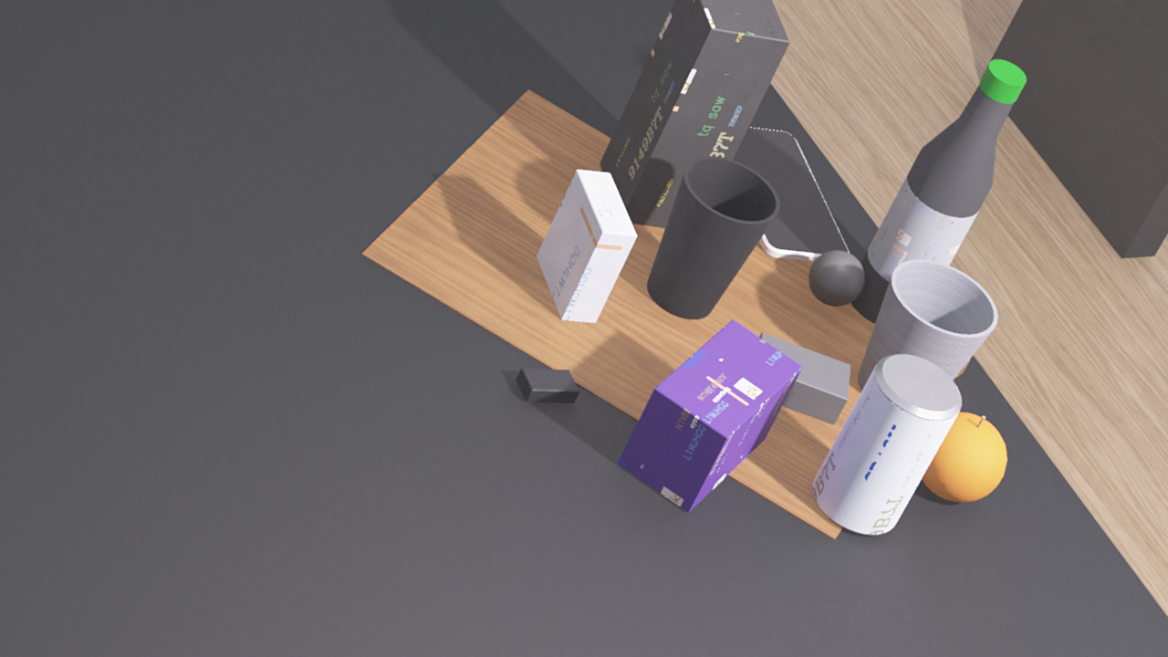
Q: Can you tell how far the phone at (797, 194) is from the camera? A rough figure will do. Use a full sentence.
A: From the lens, the phone at (797, 194) is about 10 ft away.
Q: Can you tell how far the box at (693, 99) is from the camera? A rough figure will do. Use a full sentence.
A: From the lens, the box at (693, 99) is about 9 ft away.
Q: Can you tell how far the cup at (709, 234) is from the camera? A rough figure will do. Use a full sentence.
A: From the lens, the cup at (709, 234) is about 9 ft away.
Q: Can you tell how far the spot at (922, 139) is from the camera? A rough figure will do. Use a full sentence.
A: From the lens, the spot at (922, 139) is about 14 ft away.
